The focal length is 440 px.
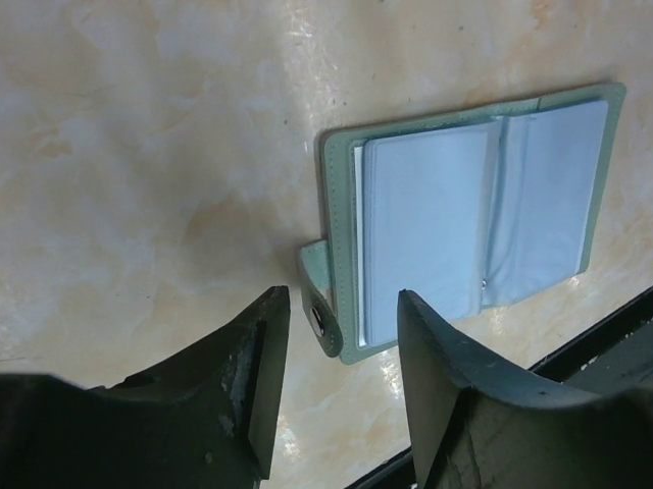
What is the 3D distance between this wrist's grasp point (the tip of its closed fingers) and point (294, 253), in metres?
0.031

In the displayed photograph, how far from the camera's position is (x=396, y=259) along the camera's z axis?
7.31 inches

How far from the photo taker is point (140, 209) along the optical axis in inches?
5.48

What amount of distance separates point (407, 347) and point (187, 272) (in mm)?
81

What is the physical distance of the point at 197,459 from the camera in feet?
0.193

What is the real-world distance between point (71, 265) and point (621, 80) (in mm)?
252

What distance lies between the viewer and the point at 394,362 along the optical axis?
21.9 centimetres

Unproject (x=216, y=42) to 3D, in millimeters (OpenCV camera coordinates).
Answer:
(-32, -60, 130)

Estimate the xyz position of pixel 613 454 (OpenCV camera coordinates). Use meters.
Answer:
(0.023, 0.017, 0.033)

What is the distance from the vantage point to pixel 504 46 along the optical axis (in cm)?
17.4

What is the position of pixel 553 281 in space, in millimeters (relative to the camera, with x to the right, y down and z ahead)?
(124, 20, 235)

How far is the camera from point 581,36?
7.46 inches

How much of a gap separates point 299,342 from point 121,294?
0.242 ft

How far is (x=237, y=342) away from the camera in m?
0.094

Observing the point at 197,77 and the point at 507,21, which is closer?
the point at 197,77

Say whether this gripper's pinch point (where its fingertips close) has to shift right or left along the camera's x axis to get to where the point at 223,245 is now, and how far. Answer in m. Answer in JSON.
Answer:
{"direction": "left", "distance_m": 0.040}

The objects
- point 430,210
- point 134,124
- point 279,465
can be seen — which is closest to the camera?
point 134,124

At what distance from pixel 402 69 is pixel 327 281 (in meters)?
0.086

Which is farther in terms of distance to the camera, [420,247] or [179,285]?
[420,247]

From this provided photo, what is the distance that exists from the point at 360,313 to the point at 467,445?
131 mm

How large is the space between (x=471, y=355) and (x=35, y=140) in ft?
0.407

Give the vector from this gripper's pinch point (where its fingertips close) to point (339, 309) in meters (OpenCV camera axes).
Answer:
(0.001, 0.008, 0.036)

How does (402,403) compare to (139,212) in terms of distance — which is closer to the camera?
(139,212)

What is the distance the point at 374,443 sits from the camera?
239 mm

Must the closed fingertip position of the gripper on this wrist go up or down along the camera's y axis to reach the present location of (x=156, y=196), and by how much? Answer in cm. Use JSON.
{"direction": "up", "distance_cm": 3.5}

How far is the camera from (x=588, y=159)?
21.2 cm

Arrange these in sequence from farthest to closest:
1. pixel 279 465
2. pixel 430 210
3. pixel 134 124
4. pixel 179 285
pixel 279 465
pixel 430 210
pixel 179 285
pixel 134 124
